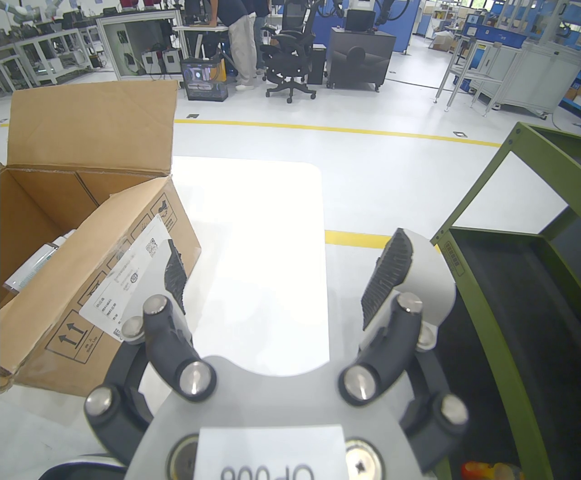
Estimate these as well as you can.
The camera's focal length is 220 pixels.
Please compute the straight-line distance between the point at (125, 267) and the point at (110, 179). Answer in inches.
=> I'd say 5.0 inches.
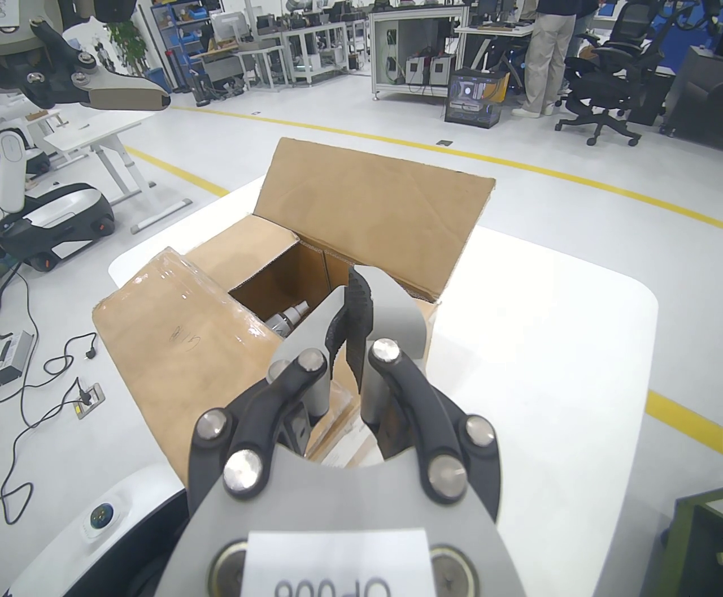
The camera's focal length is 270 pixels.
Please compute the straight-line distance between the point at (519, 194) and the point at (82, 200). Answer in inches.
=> I'd say 112.3 inches.
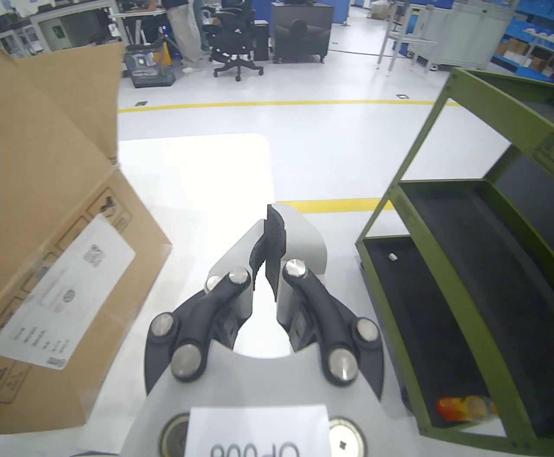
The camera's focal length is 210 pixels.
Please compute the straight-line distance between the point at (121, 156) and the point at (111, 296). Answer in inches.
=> I'd say 15.7 inches.
